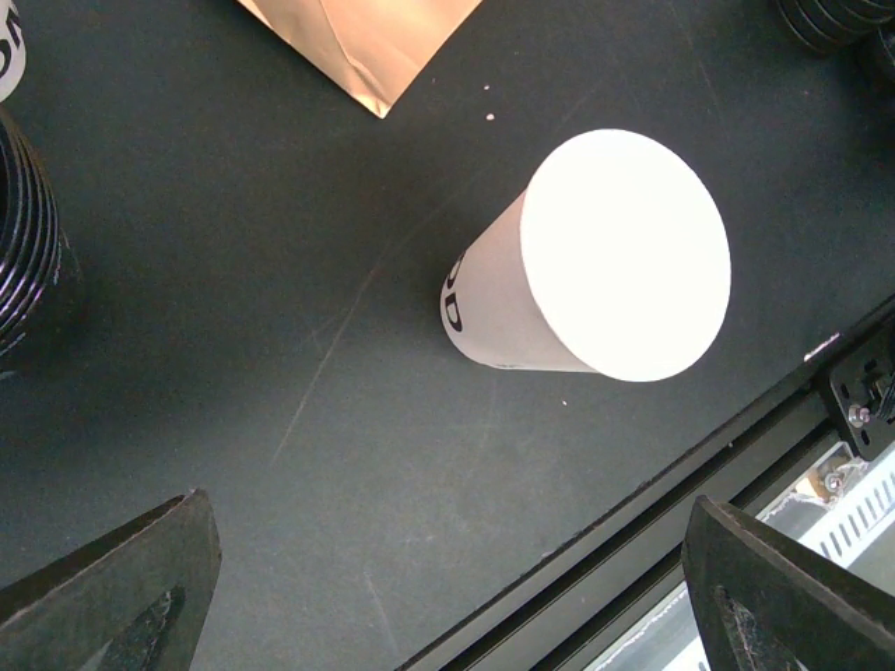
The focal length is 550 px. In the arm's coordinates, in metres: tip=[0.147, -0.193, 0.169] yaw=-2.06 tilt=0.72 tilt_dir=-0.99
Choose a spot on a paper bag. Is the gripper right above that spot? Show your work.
Paper bag: at (371, 45)
Spot straight below the gripper: (312, 471)
Offset right in the image ≈ 0.010 m
Offset up in the image ≈ 0.181 m
Image right, in the arm's axes = (cos(yaw), sin(yaw)) = (cos(-2.06), sin(-2.06)) = (-0.470, -0.883)
Image up, in the arm's axes = (-sin(yaw), cos(yaw)) = (0.883, -0.470)
Move = offset right × image right + offset up × image up = 0.010 × (-0.470, -0.883) + 0.181 × (0.883, -0.470) = (0.155, -0.094) m
New position = tip + move = (0.147, -0.193) + (0.155, -0.094) = (0.302, -0.287) m
Distance to move = √(0.155² + (-0.094)²) = 0.181 m
Lined up (within 0.02 m)? 0.181 ≥ 0.02, so no
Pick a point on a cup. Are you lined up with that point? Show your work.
Cup: at (602, 273)
Spot straight below the gripper: (312, 471)
Offset right in the image ≈ 0.076 m
Offset up in the image ≈ 0.070 m
Image right, in the arm's axes = (cos(yaw), sin(yaw)) = (cos(-2.06), sin(-2.06)) = (-0.470, -0.883)
Image up, in the arm's axes = (-sin(yaw), cos(yaw)) = (0.883, -0.470)
Move = offset right × image right + offset up × image up = 0.076 × (-0.470, -0.883) + 0.070 × (0.883, -0.470) = (0.026, -0.100) m
New position = tip + move = (0.147, -0.193) + (0.026, -0.100) = (0.173, -0.293) m
Distance to move = √(0.026² + (-0.100)²) = 0.103 m
Lined up (within 0.02 m)? 0.103 ≥ 0.02, so no
